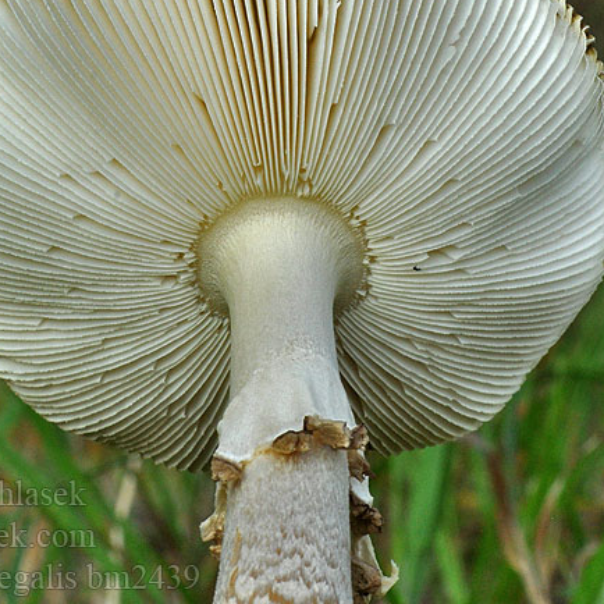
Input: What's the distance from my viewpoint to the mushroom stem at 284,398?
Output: Looks like 23.2 centimetres.
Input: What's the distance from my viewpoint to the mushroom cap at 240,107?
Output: Looks like 24.1 centimetres.
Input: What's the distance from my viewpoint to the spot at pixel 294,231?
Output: Looks like 25.4 centimetres.
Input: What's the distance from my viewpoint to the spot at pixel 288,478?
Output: Looks like 22.5 centimetres.
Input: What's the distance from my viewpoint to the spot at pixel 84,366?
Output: Looks like 27.7 centimetres.
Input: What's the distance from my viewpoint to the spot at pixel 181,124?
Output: Looks like 24.2 centimetres.
